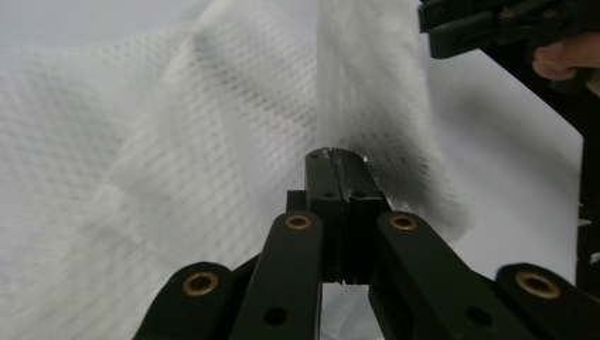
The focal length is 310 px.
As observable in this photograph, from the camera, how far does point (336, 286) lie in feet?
0.565

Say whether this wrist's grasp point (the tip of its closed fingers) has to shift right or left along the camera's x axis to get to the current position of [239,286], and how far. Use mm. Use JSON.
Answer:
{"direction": "left", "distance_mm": 22}

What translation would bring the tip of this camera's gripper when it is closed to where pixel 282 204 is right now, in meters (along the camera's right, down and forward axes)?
(-0.021, 0.019, 0.072)

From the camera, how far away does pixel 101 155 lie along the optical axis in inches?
6.23

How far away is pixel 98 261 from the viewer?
138 mm

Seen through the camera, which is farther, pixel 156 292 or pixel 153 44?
pixel 153 44

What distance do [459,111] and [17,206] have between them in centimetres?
32.8

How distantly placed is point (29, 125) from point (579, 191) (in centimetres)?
45.3

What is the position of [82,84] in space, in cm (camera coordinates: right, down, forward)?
(-12.1, -4.8, 17.0)

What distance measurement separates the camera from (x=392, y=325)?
0.070 meters

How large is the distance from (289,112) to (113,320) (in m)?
0.154

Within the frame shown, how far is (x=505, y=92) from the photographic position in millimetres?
340

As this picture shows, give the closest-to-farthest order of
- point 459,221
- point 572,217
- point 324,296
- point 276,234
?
1. point 276,234
2. point 459,221
3. point 324,296
4. point 572,217

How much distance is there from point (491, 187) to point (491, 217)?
3.0 cm

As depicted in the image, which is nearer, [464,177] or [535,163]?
[464,177]

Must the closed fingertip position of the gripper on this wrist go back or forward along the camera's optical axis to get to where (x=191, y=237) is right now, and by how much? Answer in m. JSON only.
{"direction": "forward", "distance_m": 0.046}

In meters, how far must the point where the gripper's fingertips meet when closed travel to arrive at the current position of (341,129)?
0.054

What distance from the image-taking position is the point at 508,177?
10.90 inches

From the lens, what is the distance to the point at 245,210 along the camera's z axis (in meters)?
0.174

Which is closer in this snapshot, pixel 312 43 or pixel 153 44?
pixel 153 44

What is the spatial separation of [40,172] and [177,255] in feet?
0.249

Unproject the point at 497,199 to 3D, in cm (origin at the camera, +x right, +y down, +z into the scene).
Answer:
(16.7, 2.4, 25.9)

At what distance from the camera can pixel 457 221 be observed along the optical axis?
0.135 m

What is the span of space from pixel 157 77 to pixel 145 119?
0.110 feet

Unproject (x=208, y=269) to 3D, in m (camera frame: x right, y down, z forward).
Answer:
(-0.019, 0.021, 0.063)

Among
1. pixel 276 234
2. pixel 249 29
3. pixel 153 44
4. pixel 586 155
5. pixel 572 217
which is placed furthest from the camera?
pixel 586 155

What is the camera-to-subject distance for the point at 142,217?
153mm
